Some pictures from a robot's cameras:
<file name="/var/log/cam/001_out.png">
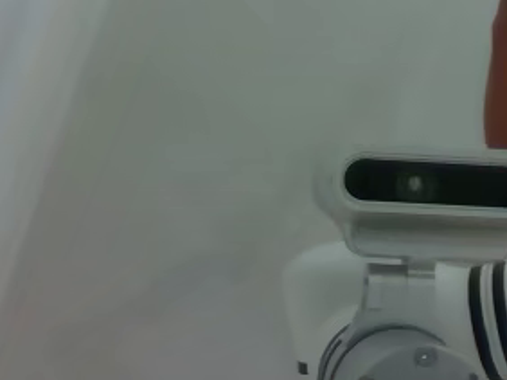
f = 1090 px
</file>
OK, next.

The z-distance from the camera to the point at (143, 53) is 1.6 m.
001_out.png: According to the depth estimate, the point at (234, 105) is 1.7 m from the camera.
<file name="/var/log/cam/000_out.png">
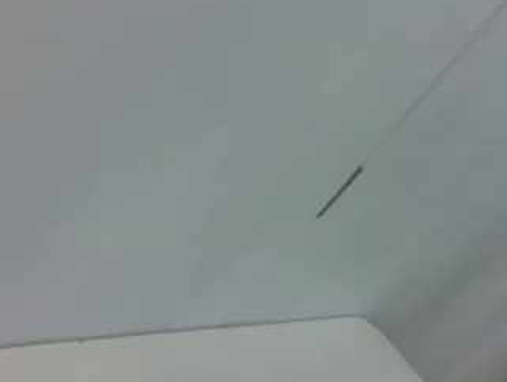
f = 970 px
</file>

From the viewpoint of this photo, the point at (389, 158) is 0.6 m away.
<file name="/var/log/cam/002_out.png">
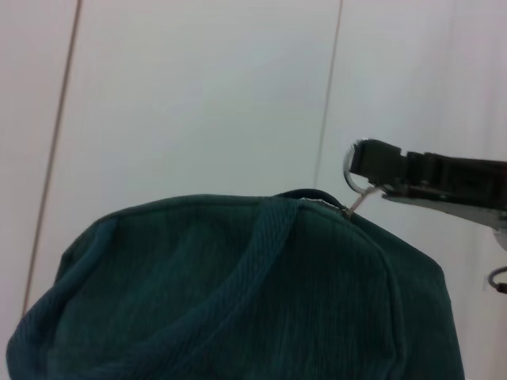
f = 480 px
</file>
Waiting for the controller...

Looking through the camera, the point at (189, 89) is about 0.5 m away.
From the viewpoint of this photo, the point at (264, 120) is 0.6 m away.
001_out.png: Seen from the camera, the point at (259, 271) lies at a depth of 1.7 m.
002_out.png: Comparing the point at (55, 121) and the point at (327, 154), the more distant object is the point at (327, 154).
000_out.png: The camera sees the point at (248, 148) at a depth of 0.5 m.
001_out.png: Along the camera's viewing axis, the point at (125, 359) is 1.7 m out.
